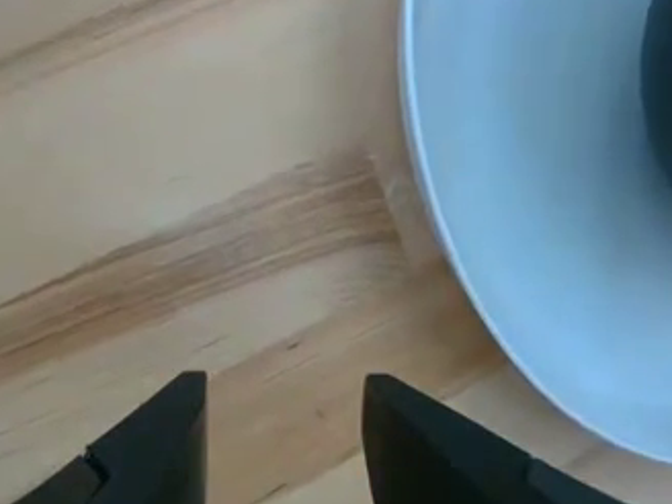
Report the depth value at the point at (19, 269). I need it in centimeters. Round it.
16 cm
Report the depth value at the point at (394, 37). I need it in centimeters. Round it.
20 cm
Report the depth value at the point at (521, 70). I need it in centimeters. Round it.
22 cm
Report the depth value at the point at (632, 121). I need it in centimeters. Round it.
23 cm
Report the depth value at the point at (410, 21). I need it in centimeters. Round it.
19 cm
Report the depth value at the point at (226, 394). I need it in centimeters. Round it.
19 cm
